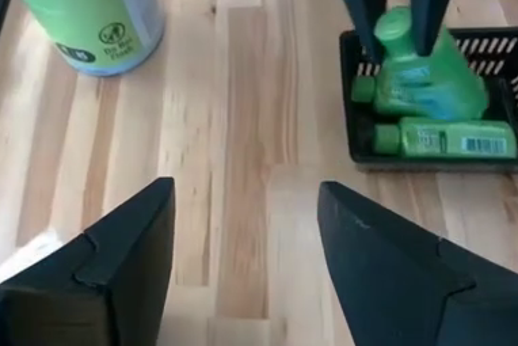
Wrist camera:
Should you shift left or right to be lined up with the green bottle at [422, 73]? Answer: right
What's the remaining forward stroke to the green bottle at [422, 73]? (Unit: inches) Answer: 7.3 inches
